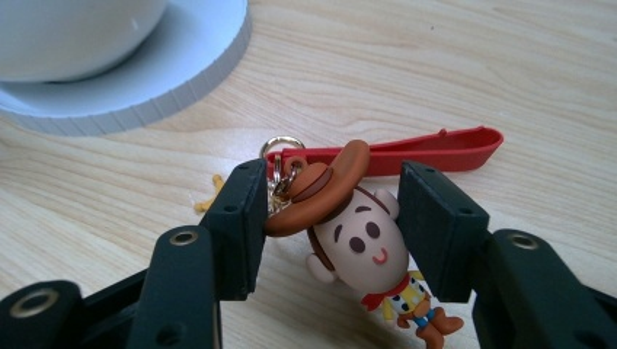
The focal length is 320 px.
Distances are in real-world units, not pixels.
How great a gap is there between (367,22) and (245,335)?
0.199 metres

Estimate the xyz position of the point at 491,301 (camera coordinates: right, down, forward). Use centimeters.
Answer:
(3.9, 2.7, 6.7)

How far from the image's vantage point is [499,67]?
191 mm

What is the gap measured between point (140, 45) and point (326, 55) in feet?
0.357

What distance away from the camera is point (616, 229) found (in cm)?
14.1

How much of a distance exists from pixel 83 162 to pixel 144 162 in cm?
3.1

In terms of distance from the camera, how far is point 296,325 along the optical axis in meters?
0.122

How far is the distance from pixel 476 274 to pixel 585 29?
9.15 inches

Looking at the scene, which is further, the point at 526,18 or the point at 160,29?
the point at 526,18

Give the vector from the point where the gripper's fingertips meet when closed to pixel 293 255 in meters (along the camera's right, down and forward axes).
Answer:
(-0.015, 0.026, 0.023)

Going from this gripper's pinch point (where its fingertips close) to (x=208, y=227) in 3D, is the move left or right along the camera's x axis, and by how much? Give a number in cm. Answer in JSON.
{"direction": "left", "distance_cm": 3.2}

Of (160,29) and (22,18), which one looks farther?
(160,29)

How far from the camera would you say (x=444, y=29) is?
209mm

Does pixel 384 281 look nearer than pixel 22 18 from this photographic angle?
Yes

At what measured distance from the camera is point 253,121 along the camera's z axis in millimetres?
171

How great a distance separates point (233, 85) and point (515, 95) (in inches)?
6.42

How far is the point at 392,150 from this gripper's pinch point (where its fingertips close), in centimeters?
4.4

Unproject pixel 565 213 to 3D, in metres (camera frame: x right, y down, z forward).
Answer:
(0.120, 0.017, 0.145)

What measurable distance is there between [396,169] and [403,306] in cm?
6.6

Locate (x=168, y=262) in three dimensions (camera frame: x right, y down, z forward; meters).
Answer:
(-0.027, 0.017, 0.062)

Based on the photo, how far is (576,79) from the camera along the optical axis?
18.7 centimetres

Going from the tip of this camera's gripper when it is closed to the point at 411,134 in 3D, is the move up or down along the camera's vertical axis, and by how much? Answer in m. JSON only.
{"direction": "up", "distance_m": 0.030}

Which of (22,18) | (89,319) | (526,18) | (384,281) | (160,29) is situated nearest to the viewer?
(89,319)

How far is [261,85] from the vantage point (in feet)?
0.603

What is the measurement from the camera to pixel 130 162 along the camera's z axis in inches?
6.23

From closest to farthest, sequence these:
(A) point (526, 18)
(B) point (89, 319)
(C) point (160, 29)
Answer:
(B) point (89, 319) < (C) point (160, 29) < (A) point (526, 18)

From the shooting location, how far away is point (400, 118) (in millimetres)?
172
